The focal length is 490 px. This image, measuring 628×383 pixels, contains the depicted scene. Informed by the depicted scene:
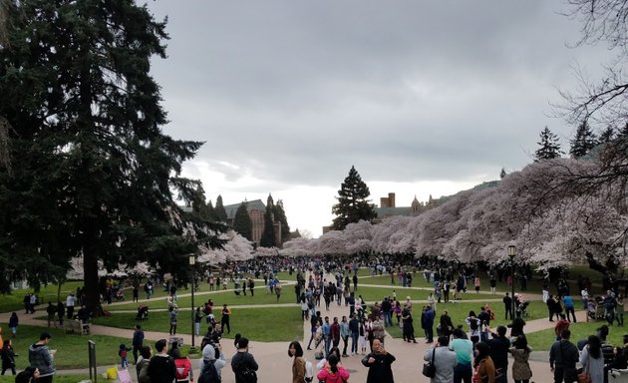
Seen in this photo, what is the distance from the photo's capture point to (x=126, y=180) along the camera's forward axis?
27.5 m

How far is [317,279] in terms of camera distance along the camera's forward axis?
4191 centimetres

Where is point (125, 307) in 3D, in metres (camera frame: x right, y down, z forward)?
(-13.41, 8.24, 34.94)

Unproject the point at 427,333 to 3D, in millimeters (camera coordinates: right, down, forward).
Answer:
(4451, 5588, 19359)

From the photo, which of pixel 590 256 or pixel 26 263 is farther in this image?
pixel 590 256

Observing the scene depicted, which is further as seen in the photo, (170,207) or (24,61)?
(170,207)

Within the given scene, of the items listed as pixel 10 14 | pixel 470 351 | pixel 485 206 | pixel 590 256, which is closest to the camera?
pixel 470 351

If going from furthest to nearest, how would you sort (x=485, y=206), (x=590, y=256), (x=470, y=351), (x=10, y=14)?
(x=485, y=206), (x=590, y=256), (x=10, y=14), (x=470, y=351)

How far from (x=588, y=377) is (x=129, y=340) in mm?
18289

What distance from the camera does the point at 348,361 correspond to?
16547 mm

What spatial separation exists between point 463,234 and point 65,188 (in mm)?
33225

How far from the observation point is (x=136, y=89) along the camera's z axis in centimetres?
2830

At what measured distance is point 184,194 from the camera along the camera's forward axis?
96.0 feet

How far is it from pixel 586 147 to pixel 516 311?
50.6 feet

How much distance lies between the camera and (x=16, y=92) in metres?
23.3

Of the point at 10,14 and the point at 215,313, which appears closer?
the point at 10,14

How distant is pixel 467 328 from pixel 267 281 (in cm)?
2898

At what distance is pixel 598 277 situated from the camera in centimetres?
4281

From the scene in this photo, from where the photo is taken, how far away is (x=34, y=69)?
925 inches

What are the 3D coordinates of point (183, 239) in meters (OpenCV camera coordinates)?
(-6.99, 2.60, 26.45)

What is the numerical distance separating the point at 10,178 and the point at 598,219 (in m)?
31.9

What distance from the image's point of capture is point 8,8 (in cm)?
1336

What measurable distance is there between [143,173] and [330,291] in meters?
13.6
